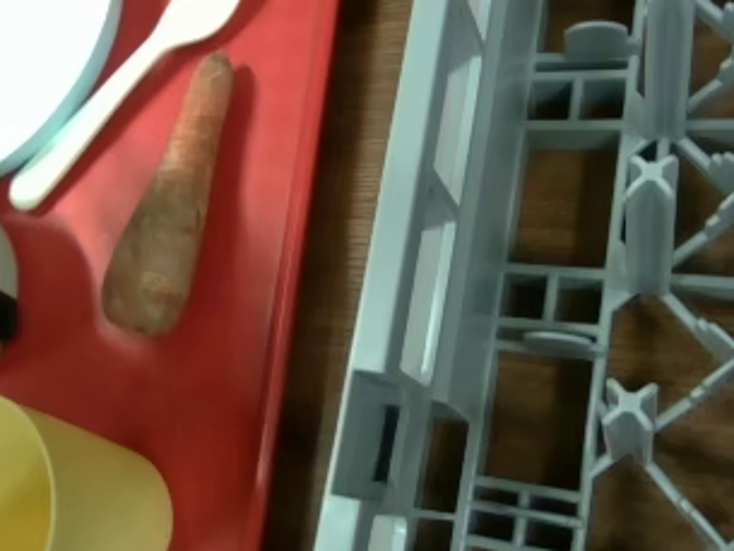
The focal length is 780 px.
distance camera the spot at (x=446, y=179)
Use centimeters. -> 22.3 cm.
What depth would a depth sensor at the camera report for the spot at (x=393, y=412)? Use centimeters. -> 19.5 cm.
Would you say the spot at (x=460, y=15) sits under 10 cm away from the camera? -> No.
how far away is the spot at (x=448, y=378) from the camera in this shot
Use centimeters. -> 22.1 cm.
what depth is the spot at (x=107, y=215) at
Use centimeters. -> 34.6 cm.
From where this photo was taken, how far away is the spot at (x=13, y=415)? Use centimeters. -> 23.4 cm.
